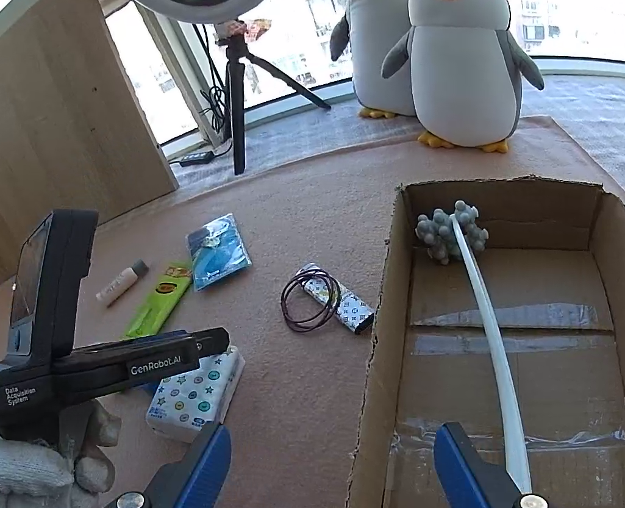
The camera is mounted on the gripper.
**Check if point (x=332, y=393) is closer to camera than point (x=317, y=183).**
Yes.

**Is point (x=413, y=268) at less than 7.2 in from the camera?**
No.

**Can you see whether point (x=573, y=467) or point (x=529, y=144) is farther from the camera?**
Point (x=529, y=144).

**how far away is point (x=428, y=432) from the camera in this shot
Report lengths in inches. Round it.**
8 in.

**Distance of point (x=244, y=181) from the lens, in inches? Round it.**
19 in.

